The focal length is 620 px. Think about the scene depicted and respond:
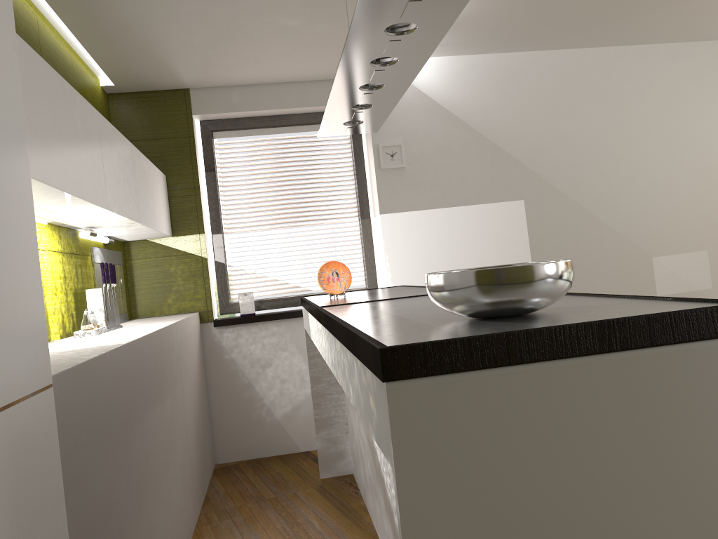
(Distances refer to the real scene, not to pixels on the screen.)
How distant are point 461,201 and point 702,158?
197 centimetres

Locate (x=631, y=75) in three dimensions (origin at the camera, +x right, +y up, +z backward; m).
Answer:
(2.08, 1.48, -4.76)

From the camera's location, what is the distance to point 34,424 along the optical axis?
1.34 m

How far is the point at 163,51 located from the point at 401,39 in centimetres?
218

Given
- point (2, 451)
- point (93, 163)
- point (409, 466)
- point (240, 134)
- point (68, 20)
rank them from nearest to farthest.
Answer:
point (409, 466) → point (2, 451) → point (93, 163) → point (68, 20) → point (240, 134)

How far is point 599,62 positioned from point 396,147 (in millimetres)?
1718

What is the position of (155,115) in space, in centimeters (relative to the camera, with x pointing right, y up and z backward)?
(-144, 108, -438)

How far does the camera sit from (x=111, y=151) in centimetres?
286

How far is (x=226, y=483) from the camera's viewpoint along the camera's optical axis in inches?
156

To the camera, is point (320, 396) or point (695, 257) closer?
point (320, 396)

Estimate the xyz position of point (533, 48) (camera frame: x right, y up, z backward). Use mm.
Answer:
(1290, 1632, -4603)

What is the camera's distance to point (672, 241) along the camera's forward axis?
4784 mm

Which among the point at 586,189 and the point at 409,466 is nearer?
the point at 409,466

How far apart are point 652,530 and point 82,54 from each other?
3.82 metres

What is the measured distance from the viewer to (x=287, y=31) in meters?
3.58

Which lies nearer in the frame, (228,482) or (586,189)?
(228,482)

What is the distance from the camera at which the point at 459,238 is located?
4.56m

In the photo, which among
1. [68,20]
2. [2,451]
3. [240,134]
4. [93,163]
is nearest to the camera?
[2,451]

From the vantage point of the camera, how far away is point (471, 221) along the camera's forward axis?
457 cm

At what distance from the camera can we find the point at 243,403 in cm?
444

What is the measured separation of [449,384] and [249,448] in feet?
12.3

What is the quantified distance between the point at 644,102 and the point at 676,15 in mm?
697

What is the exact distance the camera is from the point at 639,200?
4751 millimetres
